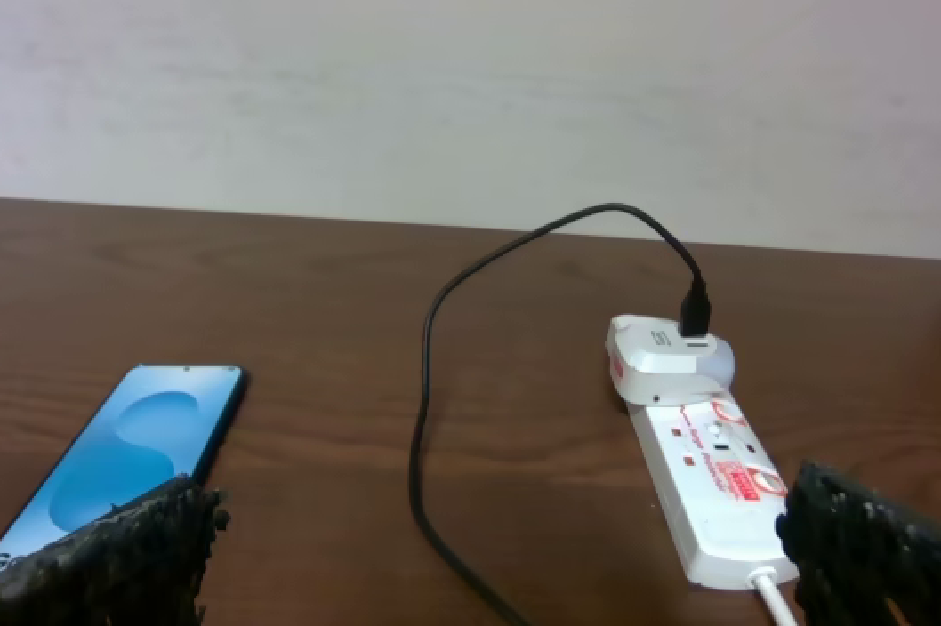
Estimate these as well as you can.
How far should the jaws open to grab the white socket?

62mm

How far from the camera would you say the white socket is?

301mm

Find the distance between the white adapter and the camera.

330mm

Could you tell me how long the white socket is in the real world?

102mm

